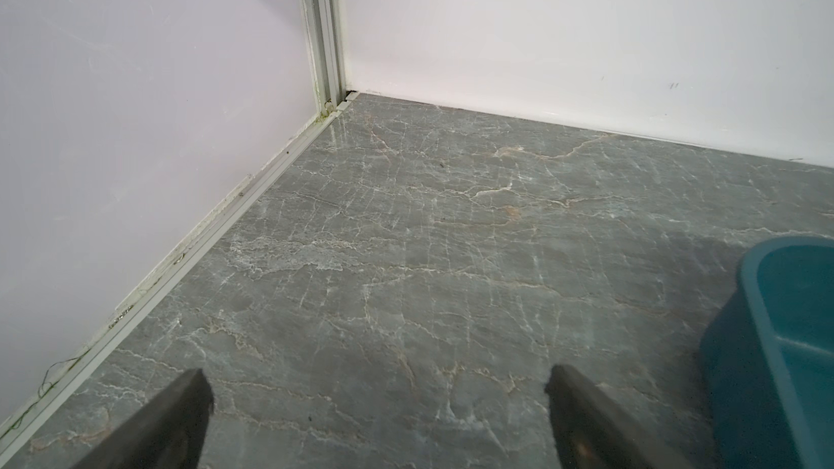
[request] How far is the teal bin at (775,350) beyond where the jaws currently end, along the gripper axis?
[reply] 31 mm
[request] Camera view: the teal bin left or right of the gripper?
[reply] right
